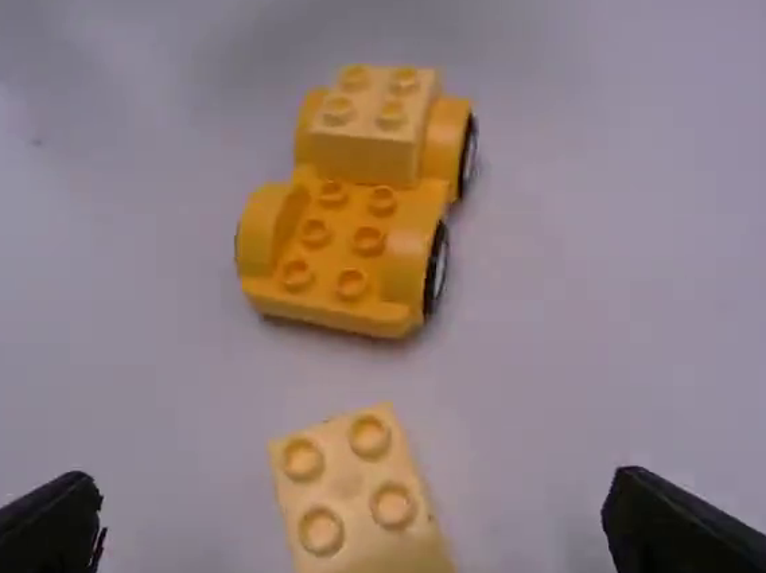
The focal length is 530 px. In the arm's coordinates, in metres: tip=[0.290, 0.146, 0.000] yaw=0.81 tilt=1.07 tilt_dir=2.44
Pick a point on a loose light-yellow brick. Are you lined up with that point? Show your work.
Loose light-yellow brick: pixel (357, 503)
Going straight down, the gripper lands at: (365, 525)
Error right in the picture ≈ -0.001 m
Error up in the picture ≈ 0.004 m
Picture right, in the arm's axes = (cos(yaw), sin(yaw)) = (cos(0.81), sin(0.81)) = (0.689, 0.724)
Picture up, in the arm's axes = (-sin(yaw), cos(yaw)) = (-0.724, 0.689)
Move = error right × picture right + error up × picture up = -0.001 × (0.689, 0.724) + 0.004 × (-0.724, 0.689) = (-0.004, 0.002) m
Goal = tip + move = (0.290, 0.146) + (-0.004, 0.002) = (0.286, 0.148) m
Distance to move = √((-0.004)² + 0.002²) = 0.004 m
Lined up (within 0.02 m)? 0.004 < 0.02, so yes
